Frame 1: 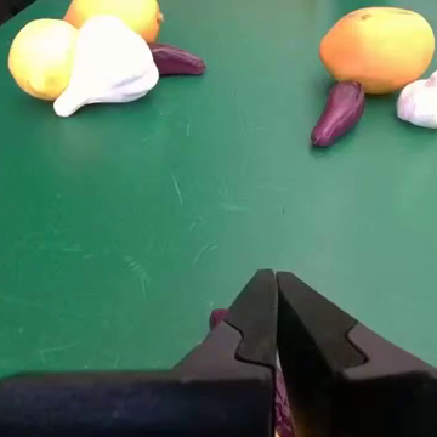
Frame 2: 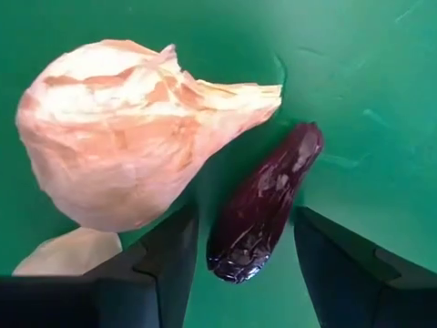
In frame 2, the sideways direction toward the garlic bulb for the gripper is left.
